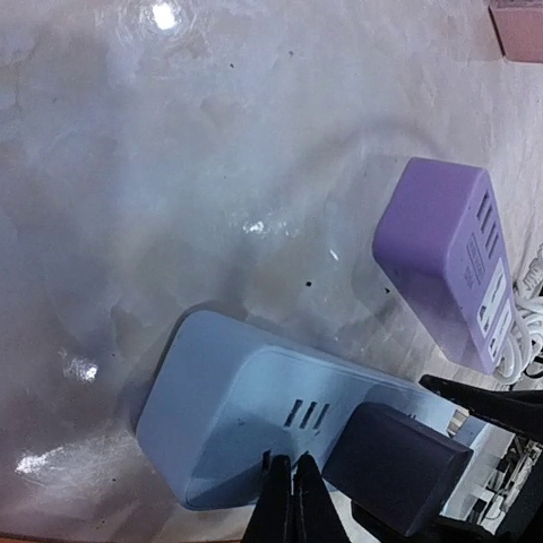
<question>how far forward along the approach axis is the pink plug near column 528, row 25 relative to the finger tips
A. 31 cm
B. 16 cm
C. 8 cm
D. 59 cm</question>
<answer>B</answer>
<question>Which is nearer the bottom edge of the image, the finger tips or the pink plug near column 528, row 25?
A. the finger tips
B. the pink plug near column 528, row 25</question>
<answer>A</answer>
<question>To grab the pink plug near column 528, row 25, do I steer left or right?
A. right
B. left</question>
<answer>A</answer>
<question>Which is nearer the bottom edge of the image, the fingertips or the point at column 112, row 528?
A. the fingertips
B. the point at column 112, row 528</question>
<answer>B</answer>
